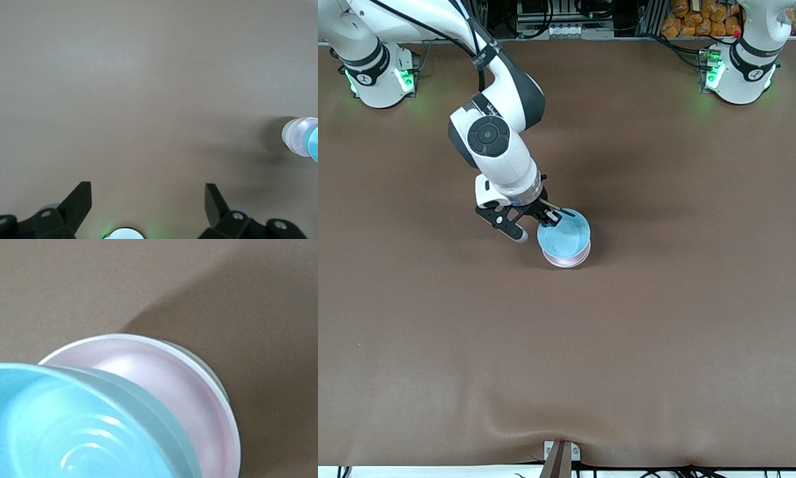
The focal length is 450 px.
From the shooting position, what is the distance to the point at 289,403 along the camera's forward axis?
251mm

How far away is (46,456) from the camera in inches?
7.41

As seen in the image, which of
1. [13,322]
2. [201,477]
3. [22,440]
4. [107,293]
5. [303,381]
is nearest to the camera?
[201,477]

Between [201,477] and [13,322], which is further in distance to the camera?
[13,322]

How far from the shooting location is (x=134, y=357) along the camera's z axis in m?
0.250

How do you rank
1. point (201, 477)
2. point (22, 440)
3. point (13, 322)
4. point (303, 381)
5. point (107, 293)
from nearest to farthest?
point (201, 477)
point (22, 440)
point (303, 381)
point (107, 293)
point (13, 322)

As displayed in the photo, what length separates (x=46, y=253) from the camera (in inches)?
10.69

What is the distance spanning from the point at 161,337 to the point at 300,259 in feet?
0.294

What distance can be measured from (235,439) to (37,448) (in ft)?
0.356

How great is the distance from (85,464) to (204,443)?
8.2 cm

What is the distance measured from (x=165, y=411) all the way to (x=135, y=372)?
0.081m

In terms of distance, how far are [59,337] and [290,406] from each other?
14.2 cm

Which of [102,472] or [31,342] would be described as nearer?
[102,472]

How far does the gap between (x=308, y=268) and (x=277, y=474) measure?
0.122 metres

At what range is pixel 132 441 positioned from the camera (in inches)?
7.03

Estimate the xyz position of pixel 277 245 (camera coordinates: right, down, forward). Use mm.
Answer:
(63, -60, 234)

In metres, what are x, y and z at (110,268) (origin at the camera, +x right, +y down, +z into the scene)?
(-0.027, -0.051, 0.264)

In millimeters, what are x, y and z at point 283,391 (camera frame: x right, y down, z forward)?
(71, 19, 250)

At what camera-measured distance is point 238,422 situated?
26.1 cm

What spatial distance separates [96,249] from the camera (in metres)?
0.264

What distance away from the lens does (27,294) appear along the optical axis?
0.921ft

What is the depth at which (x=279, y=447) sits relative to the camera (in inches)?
10.17
